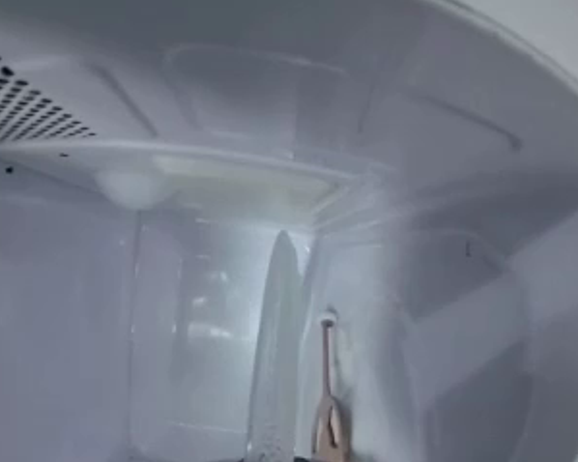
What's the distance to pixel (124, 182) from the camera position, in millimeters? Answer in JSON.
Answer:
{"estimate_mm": 126}
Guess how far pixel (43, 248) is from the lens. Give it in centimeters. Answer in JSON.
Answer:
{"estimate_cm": 14.5}
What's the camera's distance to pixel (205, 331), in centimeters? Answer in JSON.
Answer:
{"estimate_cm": 29.0}
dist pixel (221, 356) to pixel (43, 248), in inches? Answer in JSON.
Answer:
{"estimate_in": 8.2}
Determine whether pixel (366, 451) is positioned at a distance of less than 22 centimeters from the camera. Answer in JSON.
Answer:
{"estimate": true}
